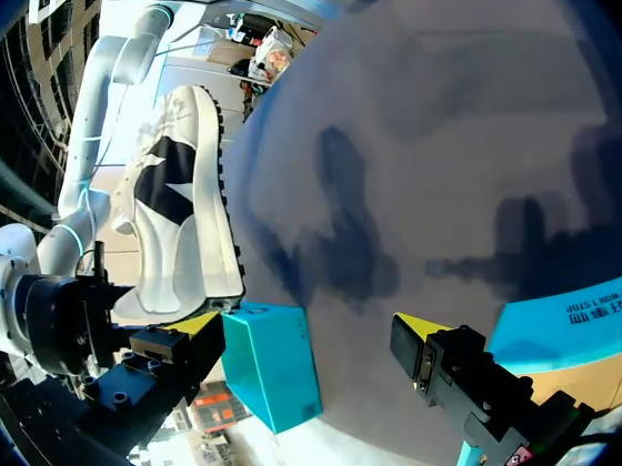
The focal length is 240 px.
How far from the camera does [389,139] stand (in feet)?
1.068

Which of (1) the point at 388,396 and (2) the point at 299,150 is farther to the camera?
(2) the point at 299,150

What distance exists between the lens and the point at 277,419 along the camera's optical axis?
397 mm

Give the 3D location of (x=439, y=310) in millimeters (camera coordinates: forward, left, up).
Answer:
(271, -173, -105)

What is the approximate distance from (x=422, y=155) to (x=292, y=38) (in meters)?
2.529

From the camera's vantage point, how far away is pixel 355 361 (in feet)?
1.288

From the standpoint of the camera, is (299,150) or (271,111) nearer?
(299,150)

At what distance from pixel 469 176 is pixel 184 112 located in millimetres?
332

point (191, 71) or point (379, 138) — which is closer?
point (379, 138)

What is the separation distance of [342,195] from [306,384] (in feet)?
1.407

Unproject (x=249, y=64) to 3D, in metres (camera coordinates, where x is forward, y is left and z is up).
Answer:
(2.188, 0.725, 1.988)

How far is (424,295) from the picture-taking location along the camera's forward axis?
11.41 inches

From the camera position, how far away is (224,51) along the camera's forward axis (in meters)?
2.206

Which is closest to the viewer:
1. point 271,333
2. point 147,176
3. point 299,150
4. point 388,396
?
point 147,176

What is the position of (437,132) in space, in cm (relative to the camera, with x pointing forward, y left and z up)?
(26.2, -17.0, 13.4)

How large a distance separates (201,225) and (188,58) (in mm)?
3358

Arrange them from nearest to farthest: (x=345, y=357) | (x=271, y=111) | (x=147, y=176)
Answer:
1. (x=147, y=176)
2. (x=345, y=357)
3. (x=271, y=111)

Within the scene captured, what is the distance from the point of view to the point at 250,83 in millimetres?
2411

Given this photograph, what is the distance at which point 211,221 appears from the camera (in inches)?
7.38

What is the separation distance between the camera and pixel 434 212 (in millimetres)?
277

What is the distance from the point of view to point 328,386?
45.5cm

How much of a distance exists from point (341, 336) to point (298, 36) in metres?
2.656

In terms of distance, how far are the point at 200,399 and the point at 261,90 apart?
4830 millimetres
